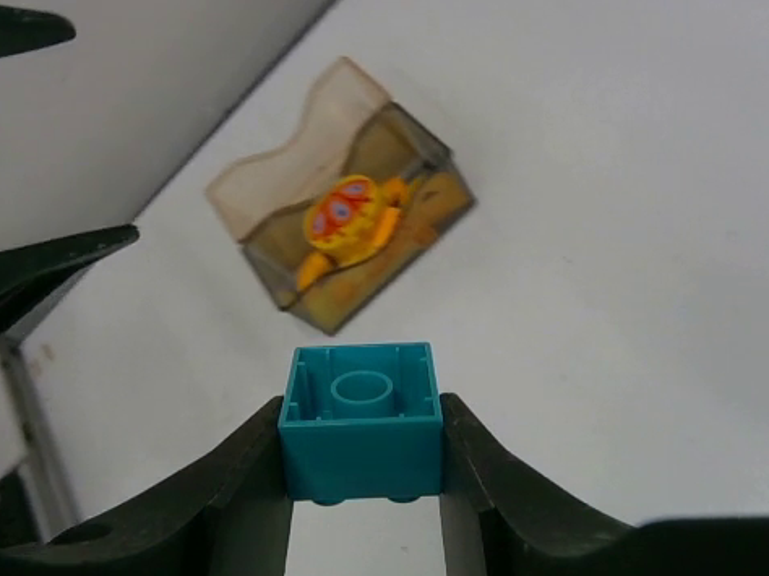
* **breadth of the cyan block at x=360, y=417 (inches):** 1.2
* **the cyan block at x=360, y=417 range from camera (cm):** 13.3
